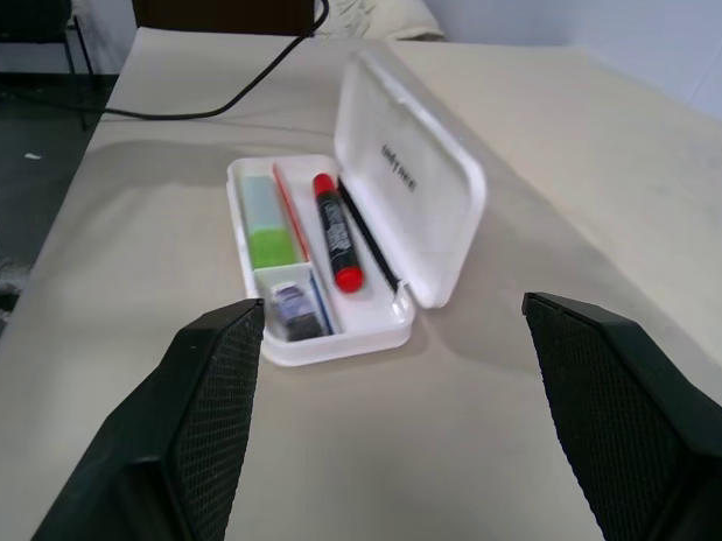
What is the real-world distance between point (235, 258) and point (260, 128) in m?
0.191

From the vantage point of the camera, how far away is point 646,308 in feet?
1.000

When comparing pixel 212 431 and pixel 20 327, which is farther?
pixel 20 327

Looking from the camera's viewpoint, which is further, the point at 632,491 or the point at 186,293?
the point at 186,293

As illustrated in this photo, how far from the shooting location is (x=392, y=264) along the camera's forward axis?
0.282 metres

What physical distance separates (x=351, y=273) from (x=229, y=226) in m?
0.103

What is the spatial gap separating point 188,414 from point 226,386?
0.014 metres

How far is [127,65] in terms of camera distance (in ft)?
1.715

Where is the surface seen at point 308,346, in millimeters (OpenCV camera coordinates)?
(-26, 37, 227)

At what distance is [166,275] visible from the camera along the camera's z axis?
0.276 meters

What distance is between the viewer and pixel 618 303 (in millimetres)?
306

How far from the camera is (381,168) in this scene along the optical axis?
30.0 cm

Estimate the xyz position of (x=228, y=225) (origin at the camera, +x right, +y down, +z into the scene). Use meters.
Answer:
(-0.093, -0.031, 0.320)

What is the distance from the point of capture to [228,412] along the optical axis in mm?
76

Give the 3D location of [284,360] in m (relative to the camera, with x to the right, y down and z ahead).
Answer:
(-0.039, 0.045, 0.230)

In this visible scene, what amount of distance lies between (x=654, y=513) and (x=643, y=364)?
0.066 feet

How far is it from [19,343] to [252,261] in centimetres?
12.2

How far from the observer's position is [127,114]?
0.424m

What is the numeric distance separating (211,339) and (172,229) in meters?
0.259

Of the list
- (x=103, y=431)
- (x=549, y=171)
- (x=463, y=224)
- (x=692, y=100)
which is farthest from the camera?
(x=692, y=100)

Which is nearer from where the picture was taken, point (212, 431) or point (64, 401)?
point (212, 431)

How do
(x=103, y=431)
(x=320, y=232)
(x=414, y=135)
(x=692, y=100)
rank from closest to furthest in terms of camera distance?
(x=103, y=431) → (x=414, y=135) → (x=320, y=232) → (x=692, y=100)

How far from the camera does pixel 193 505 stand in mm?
62
